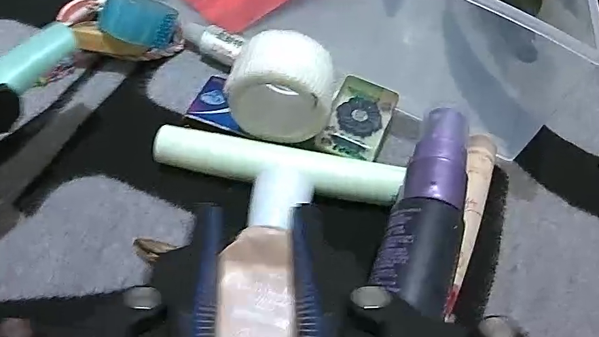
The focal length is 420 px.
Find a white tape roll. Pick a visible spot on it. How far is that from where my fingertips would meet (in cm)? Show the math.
Where the fingertips would meet: at (252, 230), depth ≈ 12.9 cm
White tape roll: at (282, 85), depth ≈ 14.2 cm
Ahead = object depth - fingertip depth = 14.2 - 12.9 = 1.3 cm
Right of the fingertips ≈ 1.0 cm
Down from the fingertips ≈ -4.6 cm
Total distance = sqrt(ahead^2 + right^2 + down^2) = sqrt(1.3^2 + 1.0^2 + (-4.6)^2) = 4.9 cm
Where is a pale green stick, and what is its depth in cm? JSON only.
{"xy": [275, 157], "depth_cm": 15.3}
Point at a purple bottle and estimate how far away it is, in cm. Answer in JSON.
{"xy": [425, 200], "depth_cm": 11.8}
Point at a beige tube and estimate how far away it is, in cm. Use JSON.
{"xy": [238, 335], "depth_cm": 10.7}
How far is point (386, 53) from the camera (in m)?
0.163
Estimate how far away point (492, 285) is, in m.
0.131
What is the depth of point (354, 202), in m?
0.154
